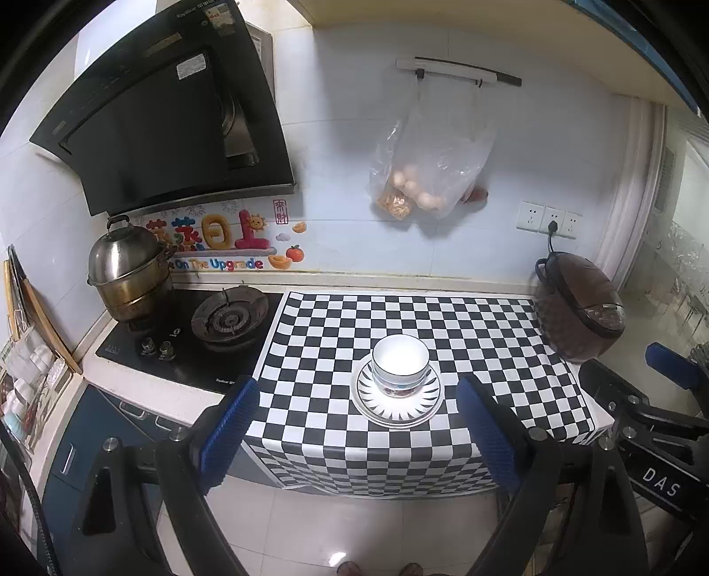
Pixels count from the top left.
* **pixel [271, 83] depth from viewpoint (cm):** 50.5
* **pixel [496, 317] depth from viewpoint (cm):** 77.4
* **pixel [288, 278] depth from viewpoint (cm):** 91.4
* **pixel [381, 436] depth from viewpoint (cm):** 50.3
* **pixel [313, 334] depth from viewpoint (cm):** 73.6
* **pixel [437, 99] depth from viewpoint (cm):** 50.5
